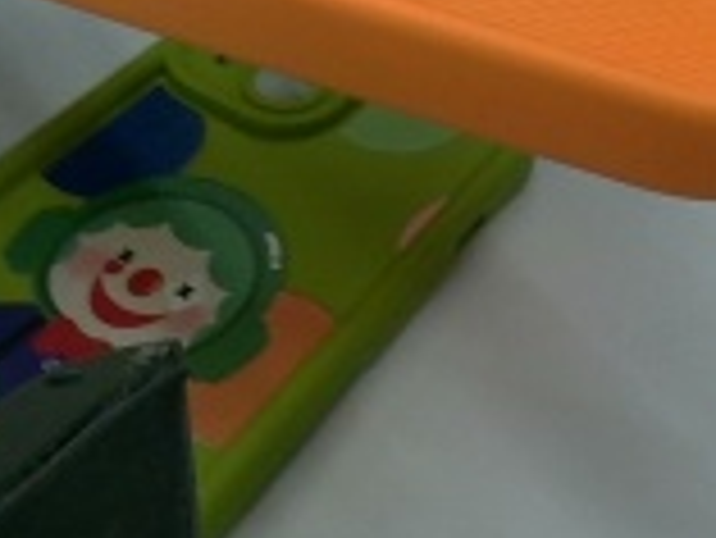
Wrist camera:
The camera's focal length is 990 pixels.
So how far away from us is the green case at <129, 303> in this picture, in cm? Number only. 17.4
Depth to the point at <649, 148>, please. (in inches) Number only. 3.4
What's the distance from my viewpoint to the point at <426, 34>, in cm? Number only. 8.9
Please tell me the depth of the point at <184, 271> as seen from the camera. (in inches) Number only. 7.0
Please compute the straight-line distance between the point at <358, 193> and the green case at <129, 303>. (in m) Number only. 0.044
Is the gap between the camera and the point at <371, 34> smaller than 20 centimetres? Yes.
